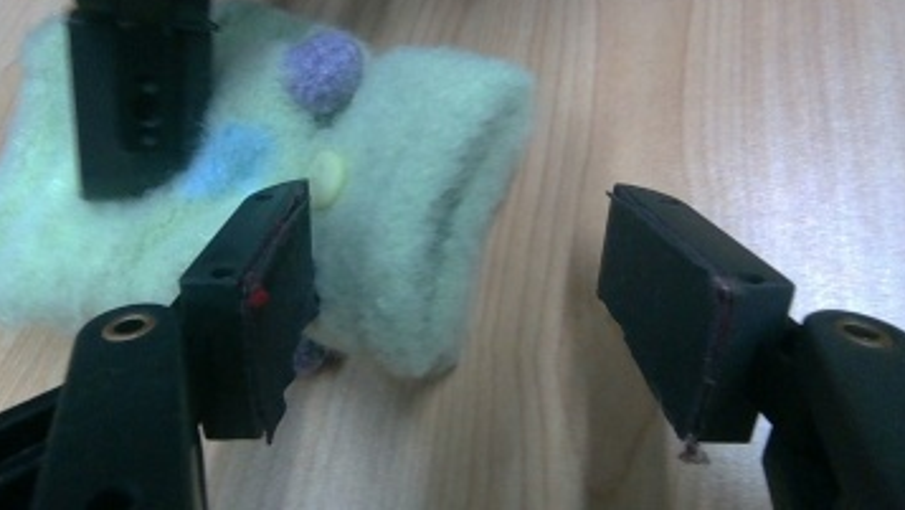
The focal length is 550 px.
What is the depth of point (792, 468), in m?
0.062
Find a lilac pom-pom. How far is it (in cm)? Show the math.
Position in the image: (323, 59)
Edge pixels: (285, 73), (361, 73)
Size in the image = 361 − 285 = 76 px
True size ≈ 1.7 cm
Depth = focal length × true size ÷ size in the image = 550 × 1.7 ÷ 76 = 12.3 cm
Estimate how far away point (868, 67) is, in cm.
11.9
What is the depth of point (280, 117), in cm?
12.4
